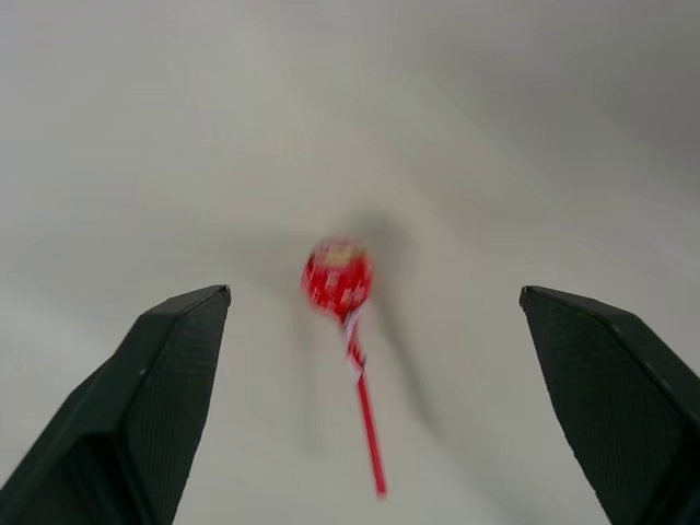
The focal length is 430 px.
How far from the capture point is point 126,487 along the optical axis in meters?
0.059

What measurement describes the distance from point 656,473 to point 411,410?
0.355ft

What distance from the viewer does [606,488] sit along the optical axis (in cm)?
7.1

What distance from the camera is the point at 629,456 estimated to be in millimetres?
66

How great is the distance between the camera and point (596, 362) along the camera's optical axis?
0.244 feet

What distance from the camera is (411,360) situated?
0.548 feet

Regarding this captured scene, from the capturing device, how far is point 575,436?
7.9 cm

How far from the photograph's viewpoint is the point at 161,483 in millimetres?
65

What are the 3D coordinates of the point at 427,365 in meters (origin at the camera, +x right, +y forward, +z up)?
(0.030, 0.165, -0.039)

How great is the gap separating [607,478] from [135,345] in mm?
80

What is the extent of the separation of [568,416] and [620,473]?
0.049 feet

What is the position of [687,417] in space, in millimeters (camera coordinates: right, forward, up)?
(46, 57, -21)

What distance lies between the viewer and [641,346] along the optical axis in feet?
0.222

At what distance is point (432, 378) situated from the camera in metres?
0.163

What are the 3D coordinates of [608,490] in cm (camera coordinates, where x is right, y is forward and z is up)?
(4.3, 7.0, -3.8)

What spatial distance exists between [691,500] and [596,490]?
1.7 centimetres
